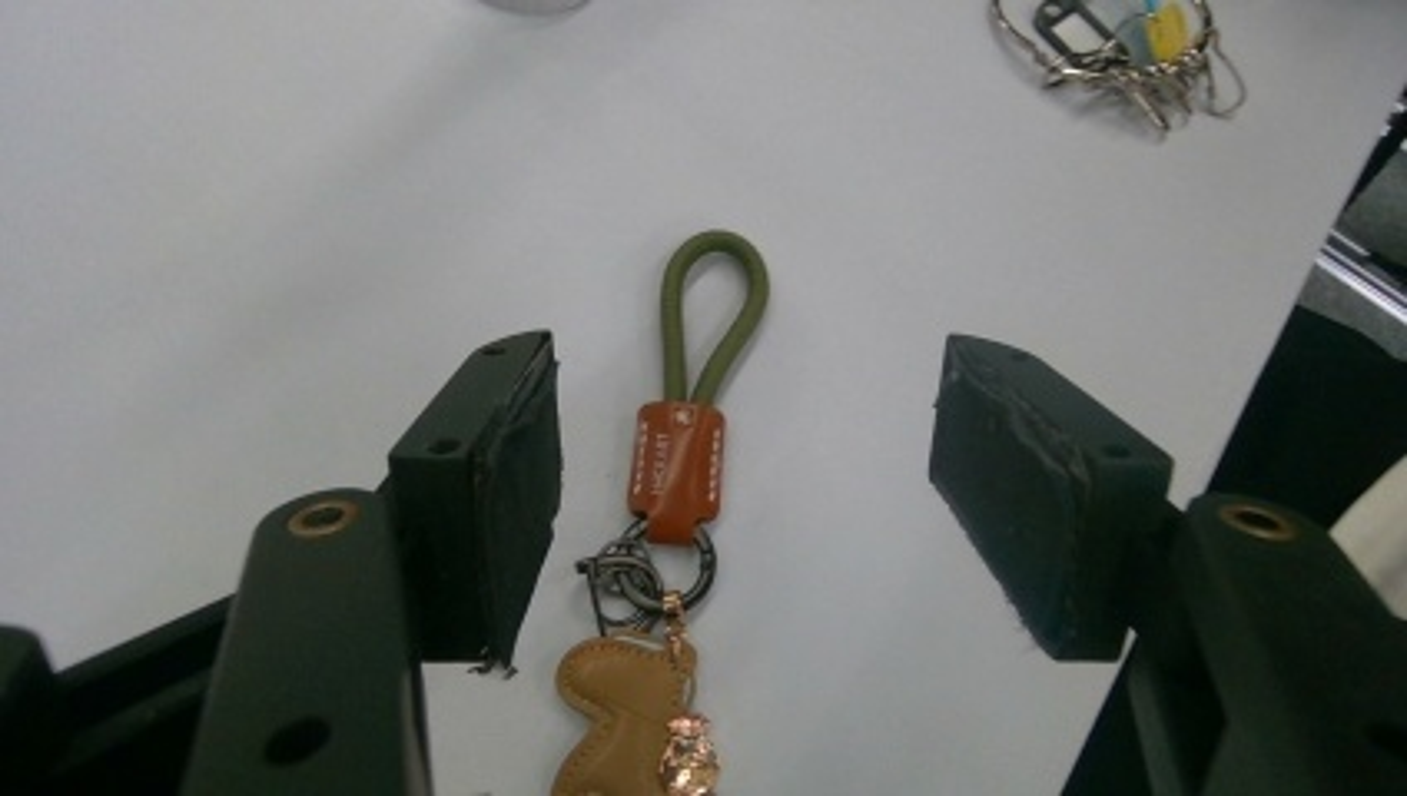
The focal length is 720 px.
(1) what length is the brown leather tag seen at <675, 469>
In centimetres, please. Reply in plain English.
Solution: 3.9 cm end to end.
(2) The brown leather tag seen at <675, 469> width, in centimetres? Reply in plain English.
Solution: It's about 2.5 cm across.
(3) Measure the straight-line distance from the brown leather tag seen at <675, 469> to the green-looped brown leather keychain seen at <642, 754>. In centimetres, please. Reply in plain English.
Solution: It comes to 7.2 cm.
